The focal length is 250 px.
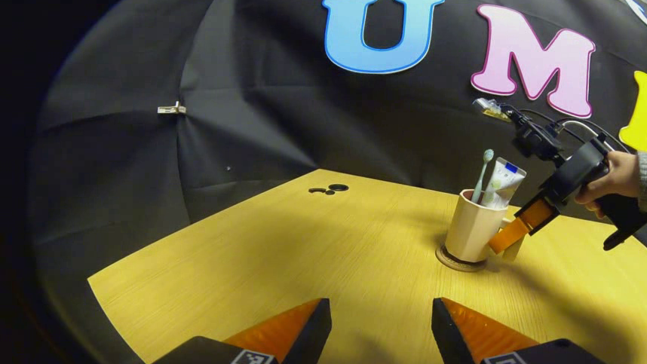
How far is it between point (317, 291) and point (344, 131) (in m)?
0.53

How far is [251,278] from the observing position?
29.5 centimetres

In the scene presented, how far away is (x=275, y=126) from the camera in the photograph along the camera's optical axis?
73.9 centimetres

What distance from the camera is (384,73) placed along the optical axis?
53.8 centimetres

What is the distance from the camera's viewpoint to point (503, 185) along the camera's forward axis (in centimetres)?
24.9

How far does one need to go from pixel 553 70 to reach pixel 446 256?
0.58 m

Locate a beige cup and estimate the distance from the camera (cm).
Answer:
(470, 232), 28.7 cm

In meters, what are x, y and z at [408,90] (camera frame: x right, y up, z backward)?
(0.198, 0.265, -0.539)

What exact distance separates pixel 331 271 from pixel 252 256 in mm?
125

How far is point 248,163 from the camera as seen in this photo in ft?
2.56

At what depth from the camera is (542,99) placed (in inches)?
14.77

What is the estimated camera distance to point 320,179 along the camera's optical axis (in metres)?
0.71

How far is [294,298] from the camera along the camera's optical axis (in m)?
0.26

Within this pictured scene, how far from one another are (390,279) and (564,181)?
264 mm

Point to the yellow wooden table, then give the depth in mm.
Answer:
[311, 258], 342 mm

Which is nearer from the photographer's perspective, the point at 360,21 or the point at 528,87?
the point at 528,87

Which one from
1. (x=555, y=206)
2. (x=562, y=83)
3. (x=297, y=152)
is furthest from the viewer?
(x=297, y=152)

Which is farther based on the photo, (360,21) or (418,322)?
(360,21)

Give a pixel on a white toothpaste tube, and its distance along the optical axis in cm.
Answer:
[504,182], 24.7 cm

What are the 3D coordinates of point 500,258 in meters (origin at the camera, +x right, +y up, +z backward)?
(0.292, -0.148, -0.307)

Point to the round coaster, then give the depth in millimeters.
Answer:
[456,264], 304 millimeters
